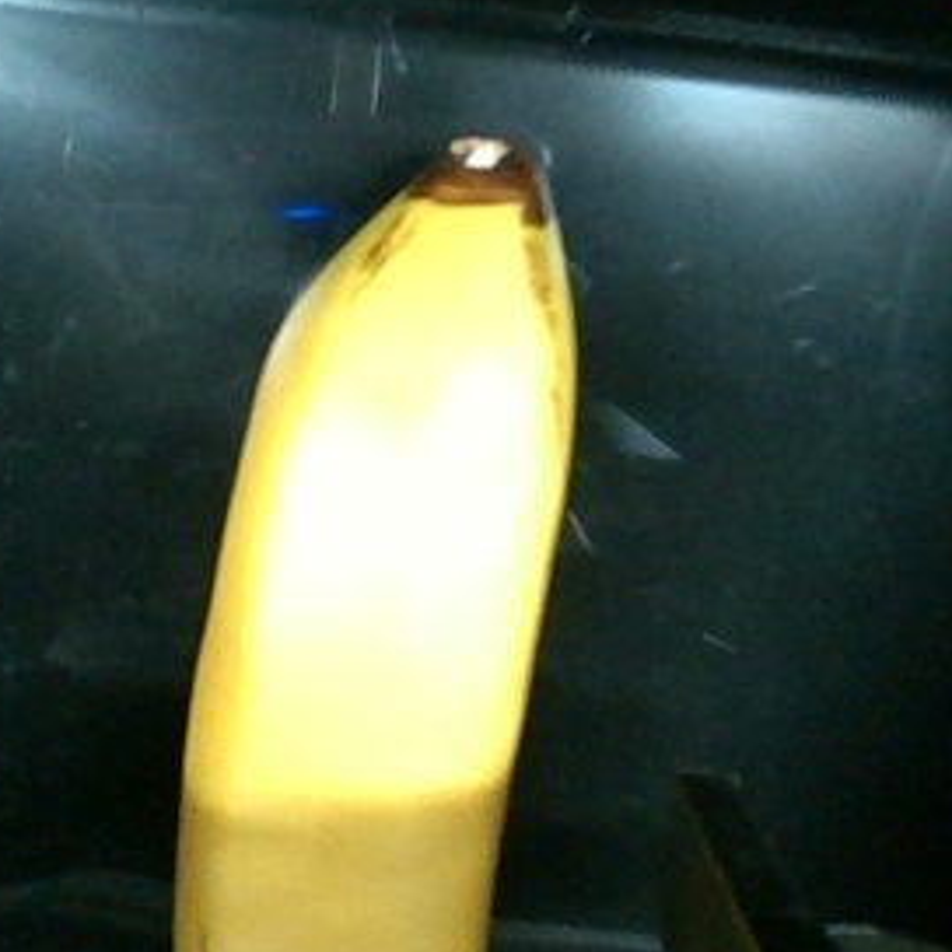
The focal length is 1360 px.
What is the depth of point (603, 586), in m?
0.17
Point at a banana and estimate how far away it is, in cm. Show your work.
Location: (383, 670)
Opposite edges: (204, 636), (532, 663)
Size in pixels = sqrt((532 - 204)^2 + (663 - 636)^2) = 329 px
Physical size: about 3.5 cm
Depth = focal length * physical size / size in pixels = 1360 * 3.5 / 329 = 14.5 cm
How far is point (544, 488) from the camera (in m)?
0.14
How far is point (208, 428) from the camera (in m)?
0.17
